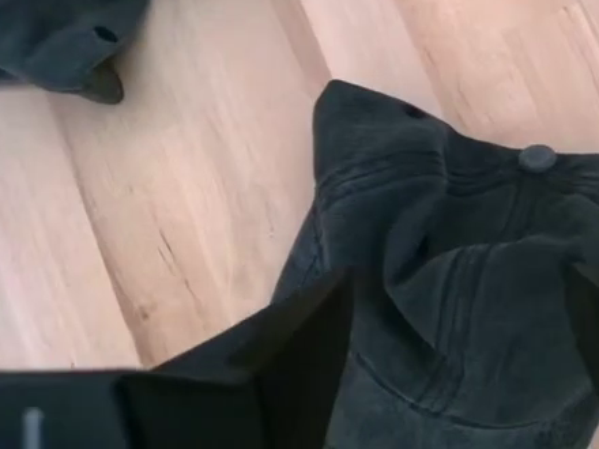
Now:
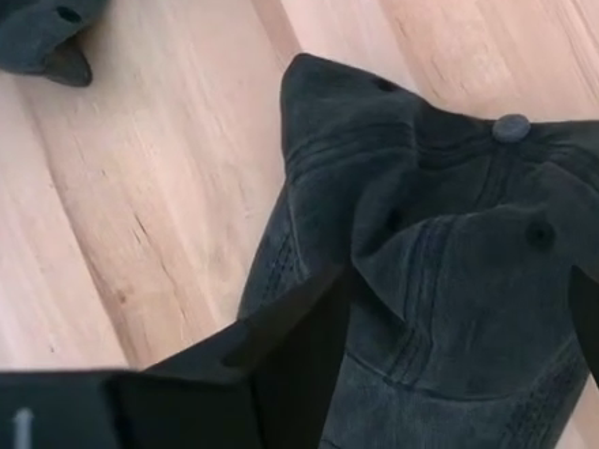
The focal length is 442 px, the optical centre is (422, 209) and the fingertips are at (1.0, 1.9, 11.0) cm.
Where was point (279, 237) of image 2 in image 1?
[306, 259]
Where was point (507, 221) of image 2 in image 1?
[541, 252]
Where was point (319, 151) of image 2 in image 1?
[353, 178]
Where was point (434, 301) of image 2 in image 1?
[468, 330]
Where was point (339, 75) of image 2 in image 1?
[372, 102]
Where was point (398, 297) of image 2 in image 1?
[430, 325]
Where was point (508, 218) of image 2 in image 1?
[542, 249]
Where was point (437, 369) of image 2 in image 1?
[467, 397]
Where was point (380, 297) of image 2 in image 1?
[411, 325]
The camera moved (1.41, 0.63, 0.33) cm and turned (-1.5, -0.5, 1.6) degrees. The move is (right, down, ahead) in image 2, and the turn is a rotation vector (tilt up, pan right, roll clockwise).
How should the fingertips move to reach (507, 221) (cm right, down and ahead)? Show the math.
In image 1: (541, 252)
Lens distortion: small
Corrected for the turn = (541, 252) rotated by (1.5, 0.5, -1.6) degrees = (546, 237)
Shift in x = 546 - 507 = 39 px
Pixels from centre = 546 - 422 = 124 px
Depth = (focal length * move right - pixels from centre * move ahead) / shift = (442 * 1.41 - 124 * 0.33) / 39 = (623.22 - 40.92) / 39 = 582.3 / 39 = 14.9 cm
Right of the camera = (x - centre x) * depth / focal length = (507 - 422) * 14.9 / 442 = 2.9 cm
Down from the camera = (y - centre y) * depth / focal length = (221 - 209) * 14.9 / 442 = 0.4 cm
From the fingertips = (right, down, depth) - fingertips = (2.9, 0.4, 14.9) - (1.0, 1.9, 11.0) = (1.9, -1.5, 3.9) cm
Between the fingers? no
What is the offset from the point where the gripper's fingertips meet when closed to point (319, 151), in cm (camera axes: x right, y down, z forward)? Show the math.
In image 1: (353, 178)
Lens distortion: small
Corrected for the turn = (353, 178) rotated by (1.5, 0.5, -1.6) degrees = (356, 168)
Shift in x = 356 - 319 = 37 px
Pixels from centre = 356 - 422 = -66 px
Depth = (focal length * move right - pixels from centre * move ahead) / shift = (442 * 1.41 - (-66) * 0.33) / 37 = (623.22 - (-21.78)) / 37 = 645 / 37 = 17.4 cm
Right of the camera = (x - centre x) * depth / focal length = (319 - 422) * 17.4 / 442 = -4.1 cm
Down from the camera = (y - centre y) * depth / focal length = (151 - 209) * 17.4 / 442 = -2.3 cm
From the fingertips = (right, down, depth) - fingertips = (-4.1, -2.3, 17.4) - (1.0, 1.9, 11.0) = (-5.1, -4.2, 6.4) cm
Between the fingers? no
